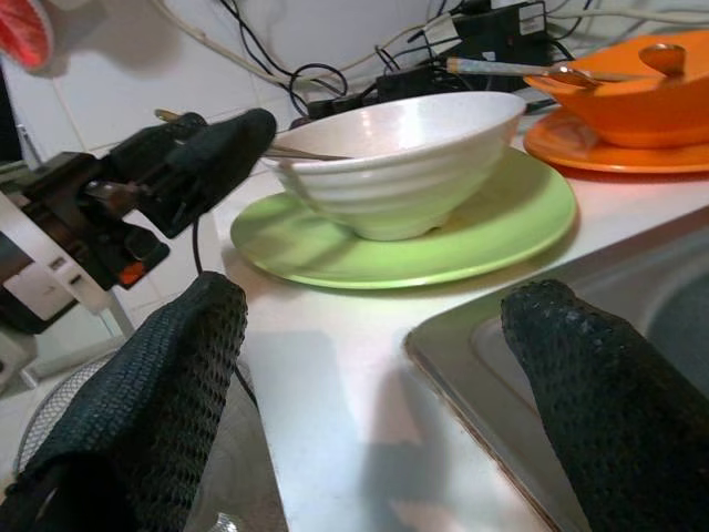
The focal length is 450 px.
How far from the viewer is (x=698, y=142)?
0.973ft

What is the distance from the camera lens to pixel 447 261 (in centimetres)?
22.6

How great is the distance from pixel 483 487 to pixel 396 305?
0.100 metres

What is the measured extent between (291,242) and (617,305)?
0.613 ft

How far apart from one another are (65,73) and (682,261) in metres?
0.772

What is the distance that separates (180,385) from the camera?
6.7 centimetres

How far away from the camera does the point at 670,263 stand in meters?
0.198

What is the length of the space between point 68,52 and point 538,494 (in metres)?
0.781

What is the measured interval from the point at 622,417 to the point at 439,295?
5.80 inches

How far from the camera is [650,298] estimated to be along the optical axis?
0.594ft

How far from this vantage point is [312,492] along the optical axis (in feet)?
0.442

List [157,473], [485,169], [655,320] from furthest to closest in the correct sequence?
1. [485,169]
2. [655,320]
3. [157,473]

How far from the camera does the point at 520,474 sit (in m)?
0.121

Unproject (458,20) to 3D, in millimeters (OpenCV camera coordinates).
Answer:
(150, -347, 636)

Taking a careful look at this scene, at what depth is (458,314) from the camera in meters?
0.193

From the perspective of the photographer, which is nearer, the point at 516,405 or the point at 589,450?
the point at 589,450

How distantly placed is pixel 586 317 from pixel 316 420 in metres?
0.111

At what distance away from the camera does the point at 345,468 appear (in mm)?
140

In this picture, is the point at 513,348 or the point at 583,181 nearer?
the point at 513,348

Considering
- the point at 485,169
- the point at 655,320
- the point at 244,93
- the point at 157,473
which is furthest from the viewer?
the point at 244,93

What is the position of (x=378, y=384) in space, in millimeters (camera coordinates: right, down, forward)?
(9, 46, 169)

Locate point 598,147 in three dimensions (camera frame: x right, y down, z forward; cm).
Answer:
(18.7, -8.7, 33.7)

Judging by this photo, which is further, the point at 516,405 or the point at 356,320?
the point at 356,320
